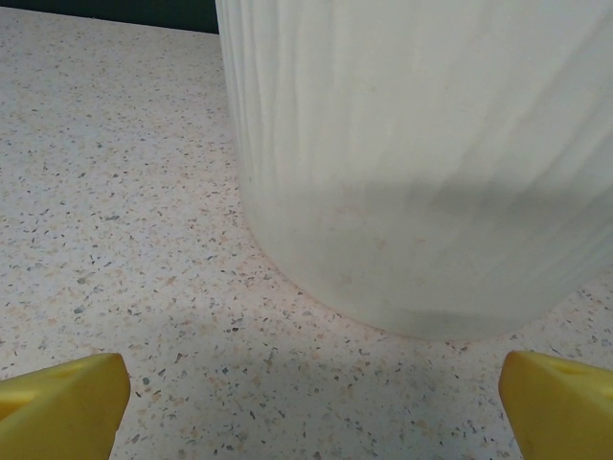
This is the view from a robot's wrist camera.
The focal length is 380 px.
The estimated depth of the spot at pixel 478,146 from the camera is 9.9 centimeters.
Along the camera's viewing axis, the spot at pixel 567,436 is 7.1 centimeters out.
Between the spot at pixel 313,23 and the spot at pixel 69,434, the one that lies farther from the camera is the spot at pixel 313,23.
The picture puts the spot at pixel 71,188 at a depth of 22.9 centimeters.
Of the spot at pixel 540,78 and the spot at pixel 265,217, the one nearer the lens is the spot at pixel 540,78.
